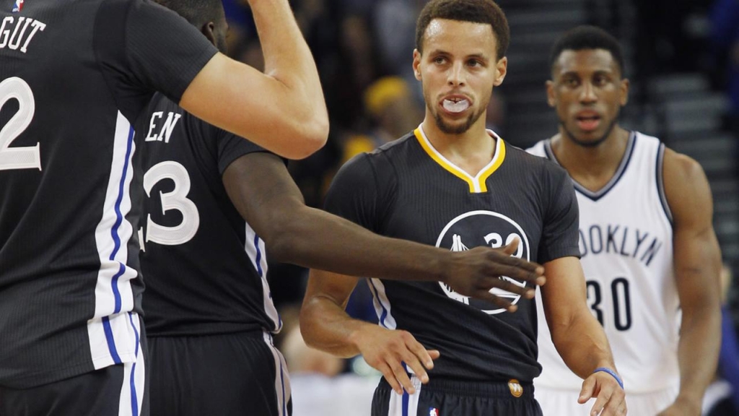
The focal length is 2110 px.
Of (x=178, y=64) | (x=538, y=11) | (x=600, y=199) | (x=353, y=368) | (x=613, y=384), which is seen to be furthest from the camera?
(x=538, y=11)

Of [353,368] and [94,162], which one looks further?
[353,368]

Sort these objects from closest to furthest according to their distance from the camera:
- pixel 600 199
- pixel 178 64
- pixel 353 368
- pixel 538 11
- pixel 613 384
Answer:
pixel 178 64 → pixel 613 384 → pixel 600 199 → pixel 353 368 → pixel 538 11

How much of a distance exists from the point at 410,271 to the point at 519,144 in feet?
58.5

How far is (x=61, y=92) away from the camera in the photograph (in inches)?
247

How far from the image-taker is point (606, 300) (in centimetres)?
1109

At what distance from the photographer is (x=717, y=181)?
79.2 feet

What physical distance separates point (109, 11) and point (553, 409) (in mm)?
5211

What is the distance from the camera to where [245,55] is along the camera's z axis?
22672mm

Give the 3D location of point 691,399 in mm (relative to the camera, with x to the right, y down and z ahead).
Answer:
(1599, 947, 10484)

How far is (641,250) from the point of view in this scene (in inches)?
438

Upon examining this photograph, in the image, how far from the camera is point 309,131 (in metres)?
6.33

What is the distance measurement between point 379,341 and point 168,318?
3.56 ft

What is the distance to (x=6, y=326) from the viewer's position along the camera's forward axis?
625 centimetres

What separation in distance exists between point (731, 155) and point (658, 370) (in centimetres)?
1359

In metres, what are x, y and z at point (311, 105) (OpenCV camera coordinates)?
(-0.18, -0.31, 6.37)

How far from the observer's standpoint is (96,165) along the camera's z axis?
6.34 meters

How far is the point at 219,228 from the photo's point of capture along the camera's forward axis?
27.0 ft

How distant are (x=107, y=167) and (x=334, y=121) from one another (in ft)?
59.0

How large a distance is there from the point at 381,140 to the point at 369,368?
4224mm

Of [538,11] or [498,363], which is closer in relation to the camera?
[498,363]

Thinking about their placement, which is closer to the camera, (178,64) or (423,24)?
(178,64)

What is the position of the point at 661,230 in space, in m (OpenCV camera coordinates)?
(1.54, 0.12, 11.14)
